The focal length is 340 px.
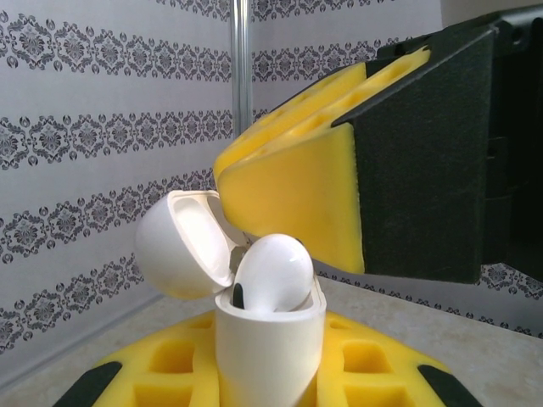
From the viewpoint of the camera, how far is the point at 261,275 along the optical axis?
6.2 cm

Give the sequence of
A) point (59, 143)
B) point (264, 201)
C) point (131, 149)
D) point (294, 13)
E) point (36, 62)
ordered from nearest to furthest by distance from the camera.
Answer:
point (264, 201) → point (36, 62) → point (59, 143) → point (131, 149) → point (294, 13)

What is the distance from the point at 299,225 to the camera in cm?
7.9

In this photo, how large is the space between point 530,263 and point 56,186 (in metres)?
0.592

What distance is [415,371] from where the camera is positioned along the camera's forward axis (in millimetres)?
59

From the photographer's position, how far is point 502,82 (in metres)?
0.083

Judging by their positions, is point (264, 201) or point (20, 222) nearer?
point (264, 201)

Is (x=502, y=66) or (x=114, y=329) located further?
(x=114, y=329)

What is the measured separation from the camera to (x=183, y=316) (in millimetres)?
633

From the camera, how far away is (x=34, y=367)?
52.1cm

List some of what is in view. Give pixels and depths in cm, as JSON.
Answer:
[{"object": "lid", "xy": [183, 245], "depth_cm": 5.9}, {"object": "white charging case", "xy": [268, 339], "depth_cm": 5.5}]

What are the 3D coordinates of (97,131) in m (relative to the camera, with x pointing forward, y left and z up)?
(0.565, 0.286, 0.127)

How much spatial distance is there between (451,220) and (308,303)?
0.040 metres

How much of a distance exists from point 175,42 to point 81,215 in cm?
38.4

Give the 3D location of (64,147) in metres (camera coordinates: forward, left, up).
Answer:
(0.523, 0.319, 0.094)

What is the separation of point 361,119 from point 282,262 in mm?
32

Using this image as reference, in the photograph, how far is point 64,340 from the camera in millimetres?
567

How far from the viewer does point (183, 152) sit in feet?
2.401
